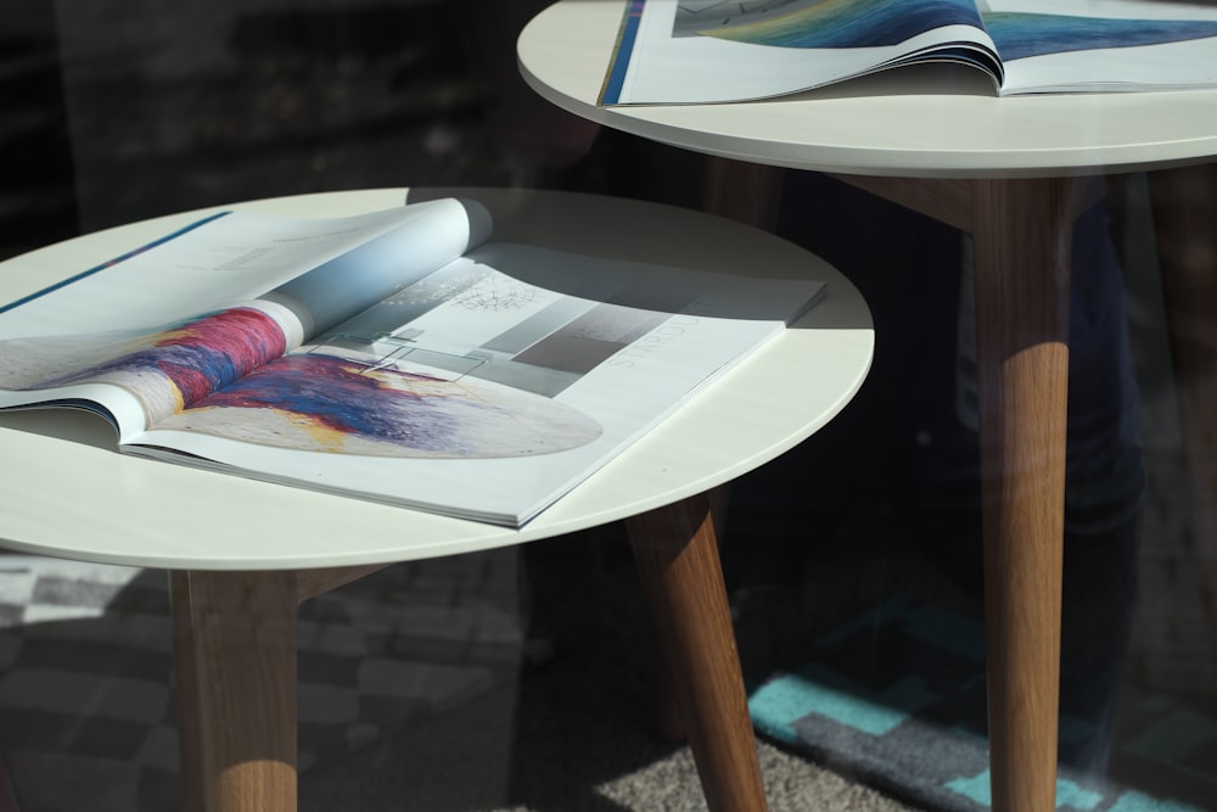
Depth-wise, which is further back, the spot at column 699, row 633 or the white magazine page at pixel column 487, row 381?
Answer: spot at column 699, row 633
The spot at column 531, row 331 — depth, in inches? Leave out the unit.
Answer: 36.1
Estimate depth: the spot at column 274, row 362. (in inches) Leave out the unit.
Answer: 35.0
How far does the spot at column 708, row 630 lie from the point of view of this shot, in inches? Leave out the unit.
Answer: 41.4
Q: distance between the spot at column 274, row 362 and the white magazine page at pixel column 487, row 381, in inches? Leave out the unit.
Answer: 4.0
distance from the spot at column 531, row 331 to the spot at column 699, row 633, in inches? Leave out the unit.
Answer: 8.9
